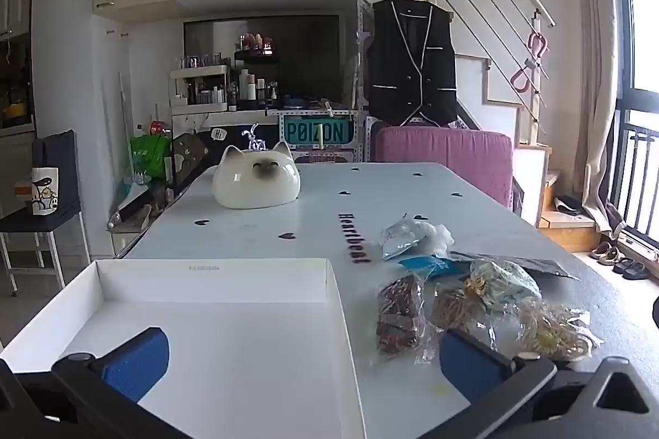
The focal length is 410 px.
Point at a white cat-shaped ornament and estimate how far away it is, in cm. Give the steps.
Position in the image: (256, 183)
Opposite edges: (211, 181), (299, 172)
Size in the image = sqrt((299 - 211)**2 + (181 - 172)**2) = 88 px
Real size ~ 17.4 cm
Distance from the camera = focal length * real size / size in the image = 410 * 17.4 / 88 = 81.1 cm
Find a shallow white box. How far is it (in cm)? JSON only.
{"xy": [217, 281], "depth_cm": 43.3}
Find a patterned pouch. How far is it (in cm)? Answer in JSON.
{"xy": [503, 282], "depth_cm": 39.1}
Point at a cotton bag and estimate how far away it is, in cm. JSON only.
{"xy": [415, 235], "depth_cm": 54.8}
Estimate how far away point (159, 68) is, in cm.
233.1
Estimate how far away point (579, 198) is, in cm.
245.8
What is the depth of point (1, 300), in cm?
178.7
